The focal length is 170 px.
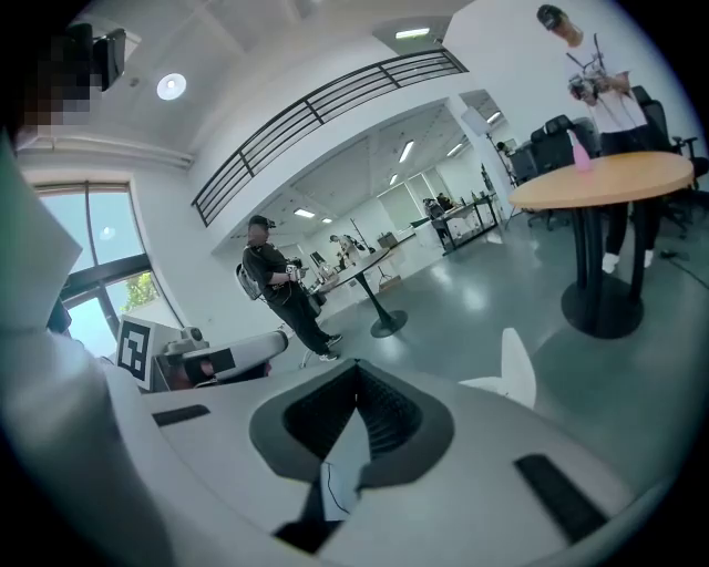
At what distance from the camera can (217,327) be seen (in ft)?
7.18

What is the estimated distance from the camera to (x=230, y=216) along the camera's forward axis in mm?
2427

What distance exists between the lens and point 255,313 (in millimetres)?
2965

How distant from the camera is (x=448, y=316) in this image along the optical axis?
1286 mm

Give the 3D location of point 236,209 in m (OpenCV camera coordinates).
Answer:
(-2.058, -1.234, 2.394)

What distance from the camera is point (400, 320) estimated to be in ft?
5.41

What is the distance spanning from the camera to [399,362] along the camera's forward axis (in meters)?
1.16

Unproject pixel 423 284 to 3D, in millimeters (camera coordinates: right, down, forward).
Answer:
(877, 35, 2076)

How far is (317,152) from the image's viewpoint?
2139 mm

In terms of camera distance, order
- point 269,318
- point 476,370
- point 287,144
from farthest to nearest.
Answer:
point 269,318, point 287,144, point 476,370

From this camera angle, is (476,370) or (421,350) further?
(421,350)

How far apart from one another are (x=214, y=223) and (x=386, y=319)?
335.5cm

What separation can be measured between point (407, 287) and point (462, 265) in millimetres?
789

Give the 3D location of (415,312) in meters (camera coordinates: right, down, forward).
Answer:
(0.604, 0.318, 1.616)

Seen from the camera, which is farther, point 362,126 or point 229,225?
point 229,225

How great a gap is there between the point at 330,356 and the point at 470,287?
161.0 centimetres

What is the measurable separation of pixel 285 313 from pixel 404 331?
1164 millimetres

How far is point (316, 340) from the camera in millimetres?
1726

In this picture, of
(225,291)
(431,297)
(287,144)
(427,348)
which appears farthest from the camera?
(225,291)

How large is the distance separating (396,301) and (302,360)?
141.1 centimetres

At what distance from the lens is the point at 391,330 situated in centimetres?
158.9

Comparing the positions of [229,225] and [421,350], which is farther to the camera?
[229,225]

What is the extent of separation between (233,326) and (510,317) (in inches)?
139.93
